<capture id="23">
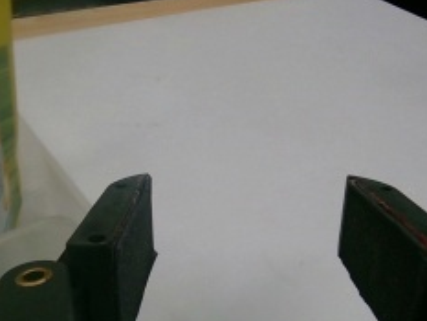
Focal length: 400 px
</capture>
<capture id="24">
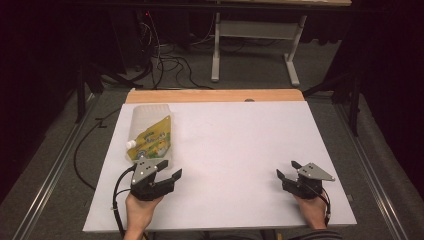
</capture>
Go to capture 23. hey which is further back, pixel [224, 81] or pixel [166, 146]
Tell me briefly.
Farther: pixel [224, 81]
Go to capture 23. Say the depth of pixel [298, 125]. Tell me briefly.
It's roughly 327 millimetres from the lens.
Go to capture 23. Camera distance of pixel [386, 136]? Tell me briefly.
330 millimetres, roughly.
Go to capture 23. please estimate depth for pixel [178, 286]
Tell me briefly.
203 millimetres or so.
